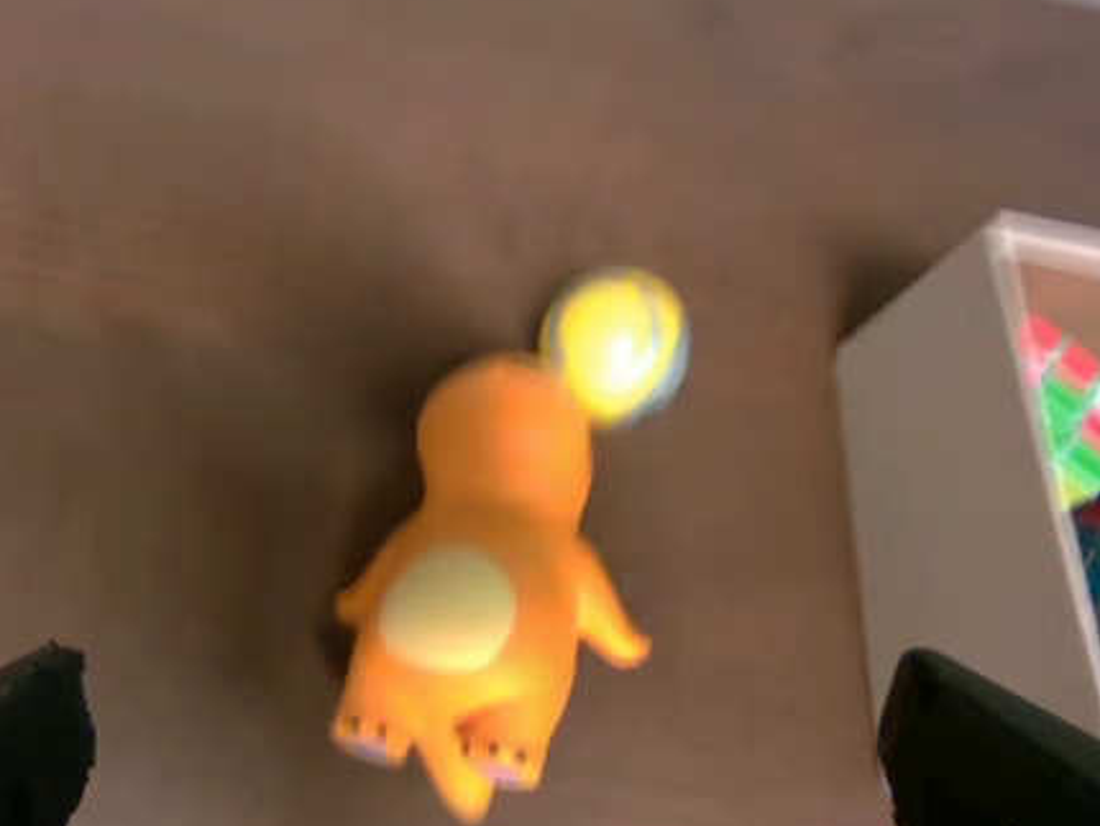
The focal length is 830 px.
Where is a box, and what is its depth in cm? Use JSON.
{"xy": [965, 540], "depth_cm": 28.1}
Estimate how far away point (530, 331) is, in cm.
36.2
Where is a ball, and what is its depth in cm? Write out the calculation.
Location: (612, 326)
Edges: (576, 282), (669, 400)
Apparent size = √((669 - 576)² + (400 - 282)²) = 150 px
Physical size ≈ 5.7 cm
Distance = focal length × physical size / apparent size = 830 × 5.7 / 150 = 31.5 cm
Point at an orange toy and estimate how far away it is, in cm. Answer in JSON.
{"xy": [482, 592], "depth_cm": 24.0}
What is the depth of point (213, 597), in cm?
29.2
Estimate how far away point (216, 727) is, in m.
0.274
